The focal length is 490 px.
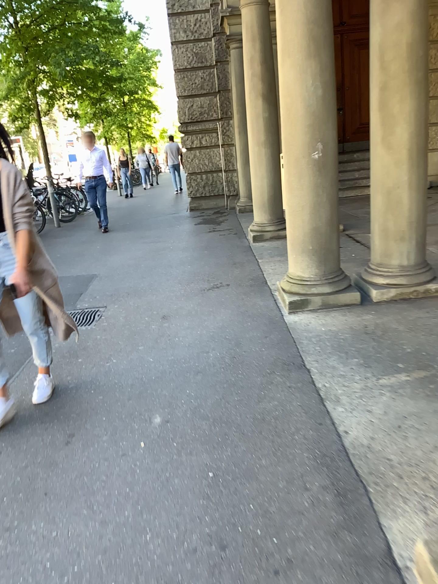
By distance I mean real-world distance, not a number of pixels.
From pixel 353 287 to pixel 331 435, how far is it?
6.04ft

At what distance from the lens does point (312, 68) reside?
342cm

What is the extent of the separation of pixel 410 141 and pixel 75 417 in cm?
292

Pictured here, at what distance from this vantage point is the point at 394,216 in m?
3.75

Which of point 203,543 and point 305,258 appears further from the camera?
point 305,258

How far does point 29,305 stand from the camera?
9.63 feet

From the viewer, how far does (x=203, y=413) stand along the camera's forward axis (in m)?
2.57

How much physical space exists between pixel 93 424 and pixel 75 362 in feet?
3.12

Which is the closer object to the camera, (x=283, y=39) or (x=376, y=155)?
(x=283, y=39)

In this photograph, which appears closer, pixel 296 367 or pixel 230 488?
pixel 230 488

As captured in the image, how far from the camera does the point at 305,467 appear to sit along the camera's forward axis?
2.04 meters

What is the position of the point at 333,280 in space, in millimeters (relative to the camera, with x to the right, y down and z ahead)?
(902, -77, 3893)

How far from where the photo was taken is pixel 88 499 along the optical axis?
201 cm

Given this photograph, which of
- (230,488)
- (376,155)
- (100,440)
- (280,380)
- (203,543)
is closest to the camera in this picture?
(203,543)

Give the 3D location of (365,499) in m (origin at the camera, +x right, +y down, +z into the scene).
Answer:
(0.54, 0.78, 1.83)

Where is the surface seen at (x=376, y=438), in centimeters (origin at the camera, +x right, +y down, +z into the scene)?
(70, 66, 217)

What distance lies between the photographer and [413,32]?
3361 mm

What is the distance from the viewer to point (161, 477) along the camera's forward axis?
210 centimetres

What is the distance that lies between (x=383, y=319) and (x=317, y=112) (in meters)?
1.57

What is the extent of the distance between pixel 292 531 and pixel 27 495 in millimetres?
1130

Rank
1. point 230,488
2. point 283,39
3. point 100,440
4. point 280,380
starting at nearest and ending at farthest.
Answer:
1. point 230,488
2. point 100,440
3. point 280,380
4. point 283,39

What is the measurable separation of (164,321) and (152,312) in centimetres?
30

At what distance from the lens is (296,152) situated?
11.8 feet
